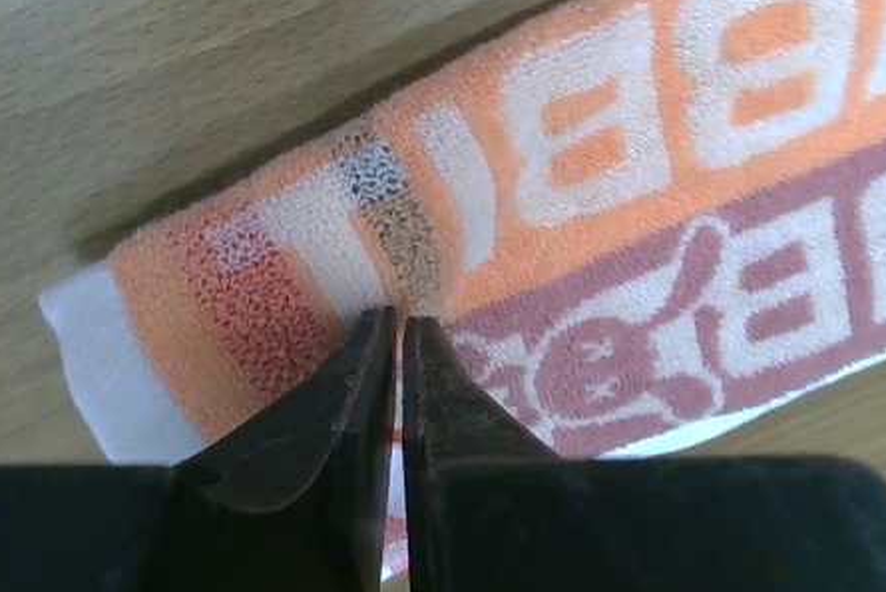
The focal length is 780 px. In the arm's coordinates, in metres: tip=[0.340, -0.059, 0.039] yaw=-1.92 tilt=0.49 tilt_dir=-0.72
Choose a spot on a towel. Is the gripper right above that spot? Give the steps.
Towel: pixel (763, 166)
Going straight down, the gripper lands at: (395, 313)
Gap right in the image ≈ 0.085 m
Gap up in the image ≈ 0.020 m
Image right, in the arm's axes = (cos(yaw), sin(yaw)) = (cos(-1.92), sin(-1.92)) = (-0.342, -0.940)
Image up, in the arm's axes = (-sin(yaw), cos(yaw)) = (0.940, -0.342)
Move = gap right * image right + gap up * image up = 0.085 * (-0.342, -0.940) + 0.020 * (0.940, -0.342) = (-0.010, -0.087) m
Target = tip + move = (0.340, -0.059) + (-0.010, -0.087) = (0.330, -0.146) m
Distance to move = sqrt((-0.010)^2 + (-0.087)^2) = 0.088 m
Lined up (within 0.02 m)? 0.088 >= 0.02, so no
